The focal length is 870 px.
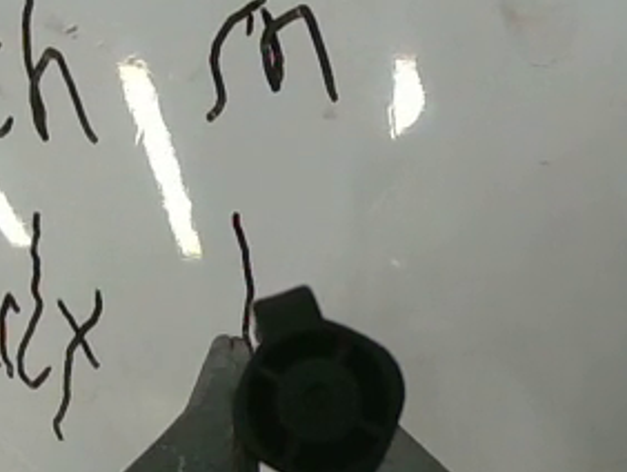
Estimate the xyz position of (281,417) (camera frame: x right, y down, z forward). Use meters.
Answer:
(-0.003, 0.017, 0.080)

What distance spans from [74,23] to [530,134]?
0.114 m

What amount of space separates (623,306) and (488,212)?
39 mm

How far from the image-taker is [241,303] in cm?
22.6

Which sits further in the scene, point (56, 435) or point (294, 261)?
point (56, 435)

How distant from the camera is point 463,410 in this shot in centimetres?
22.1

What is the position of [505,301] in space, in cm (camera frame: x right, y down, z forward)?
(4.6, 1.6, 21.1)

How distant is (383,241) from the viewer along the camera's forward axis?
0.700 ft

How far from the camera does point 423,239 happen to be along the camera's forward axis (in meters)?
0.211

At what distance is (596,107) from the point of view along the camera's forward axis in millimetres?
194

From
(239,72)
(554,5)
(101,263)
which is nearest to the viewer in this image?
(554,5)

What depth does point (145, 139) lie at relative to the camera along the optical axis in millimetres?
219

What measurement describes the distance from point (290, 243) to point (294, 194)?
13mm

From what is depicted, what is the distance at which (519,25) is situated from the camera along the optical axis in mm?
192

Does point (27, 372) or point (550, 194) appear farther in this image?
point (27, 372)

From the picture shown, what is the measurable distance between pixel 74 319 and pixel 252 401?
170 mm

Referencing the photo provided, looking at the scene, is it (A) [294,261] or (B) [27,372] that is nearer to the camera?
(A) [294,261]

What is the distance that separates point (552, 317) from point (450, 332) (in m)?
0.025

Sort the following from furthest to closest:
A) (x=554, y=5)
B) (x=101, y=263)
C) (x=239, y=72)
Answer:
(x=101, y=263), (x=239, y=72), (x=554, y=5)

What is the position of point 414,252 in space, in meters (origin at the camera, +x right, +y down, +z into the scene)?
(0.025, 0.004, 0.212)

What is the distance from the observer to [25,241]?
236 millimetres

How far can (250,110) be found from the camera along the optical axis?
21.1cm

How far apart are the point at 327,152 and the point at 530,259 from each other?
54 mm
